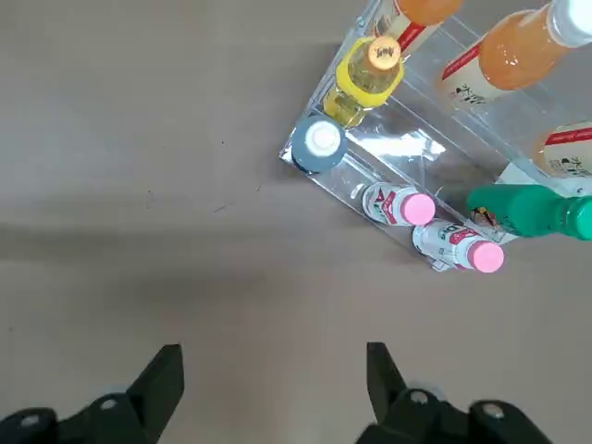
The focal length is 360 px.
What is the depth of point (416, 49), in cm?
38.9
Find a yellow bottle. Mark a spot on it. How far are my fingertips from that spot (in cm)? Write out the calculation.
Where the fingertips would meet: at (277, 349), depth ≈ 15.6 cm
Yellow bottle: at (368, 74), depth ≈ 32.9 cm
Ahead = object depth − fingertip depth = 32.9 − 15.6 = 17.3 cm
Right of the fingertips ≈ 7.4 cm
Down from the fingertips ≈ -19.2 cm
Total distance = √(ahead² + right² + down²) = √(17.3² + 7.4² + (-19.2)²) = 26.9 cm
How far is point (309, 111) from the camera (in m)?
0.537
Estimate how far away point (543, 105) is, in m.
0.426
